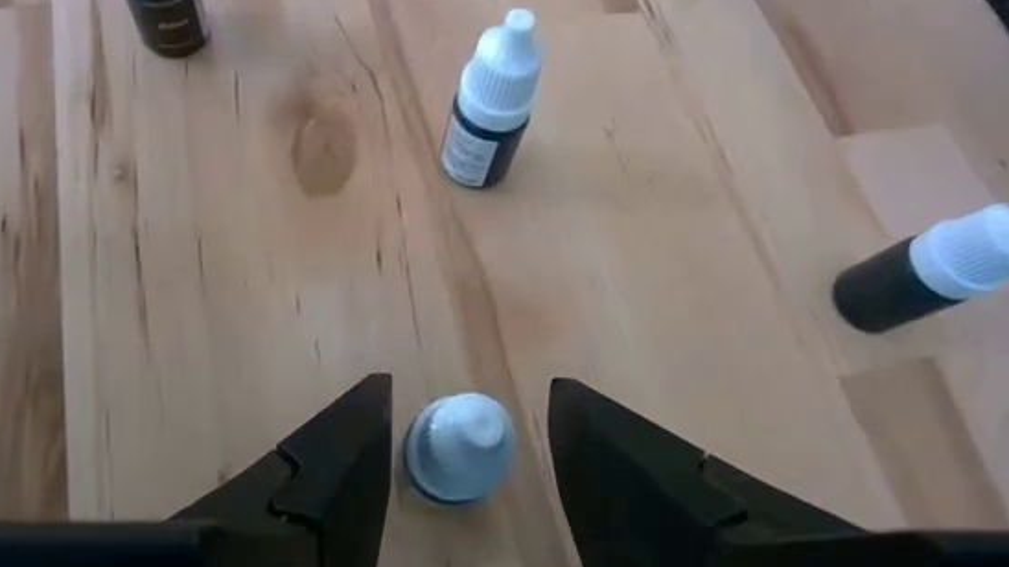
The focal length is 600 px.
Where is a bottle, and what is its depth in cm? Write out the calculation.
Location: (499, 78)
Opposite edges: (458, 88), (531, 107)
Span in the image = sqrt((531 - 458)^2 + (107 - 88)^2) = 75 px
Real span ≈ 1.7 cm
Distance = focal length * real span / span in the image = 600 * 1.7 / 75 = 13.6 cm
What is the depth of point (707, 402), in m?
0.144
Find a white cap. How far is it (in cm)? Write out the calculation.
Location: (962, 253)
Opposite edges: (956, 219), (981, 294)
Span in the image = sqrt((981 - 956)^2 + (294 - 219)^2) = 79 px
Real span ≈ 1.7 cm
Distance = focal length * real span / span in the image = 600 * 1.7 / 79 = 12.9 cm
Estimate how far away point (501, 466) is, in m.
0.105
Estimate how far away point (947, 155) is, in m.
0.185
